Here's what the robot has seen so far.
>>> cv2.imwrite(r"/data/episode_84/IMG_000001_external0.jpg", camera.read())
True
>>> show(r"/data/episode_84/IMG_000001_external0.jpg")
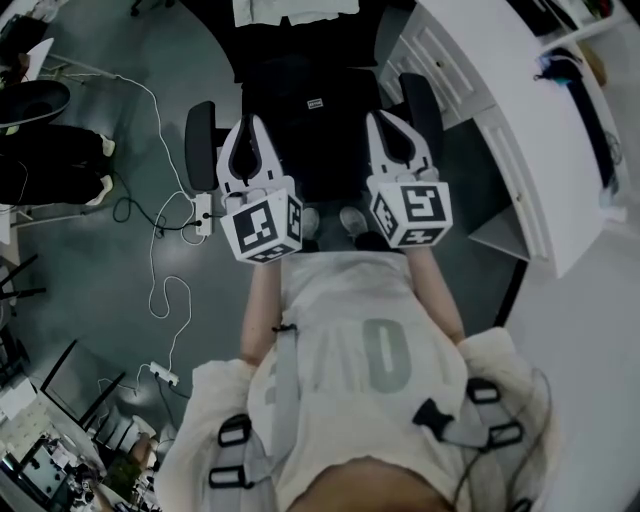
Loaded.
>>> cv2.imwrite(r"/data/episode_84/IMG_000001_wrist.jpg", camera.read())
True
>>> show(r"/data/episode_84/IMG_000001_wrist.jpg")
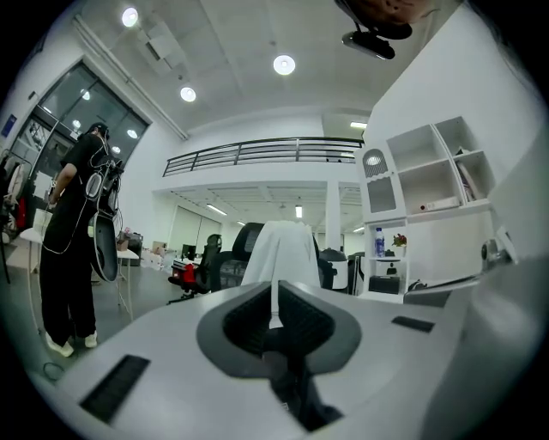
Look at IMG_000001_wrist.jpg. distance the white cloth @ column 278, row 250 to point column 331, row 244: 2.00 meters
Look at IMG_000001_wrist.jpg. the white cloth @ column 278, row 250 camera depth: 0.48 meters
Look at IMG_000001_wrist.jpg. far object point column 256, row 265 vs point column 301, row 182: point column 301, row 182
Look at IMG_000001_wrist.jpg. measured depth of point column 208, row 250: 1.66 meters
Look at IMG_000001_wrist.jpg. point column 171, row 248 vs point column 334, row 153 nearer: point column 334, row 153
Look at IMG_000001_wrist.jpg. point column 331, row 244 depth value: 2.19 meters
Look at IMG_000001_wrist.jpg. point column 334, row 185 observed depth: 2.44 meters
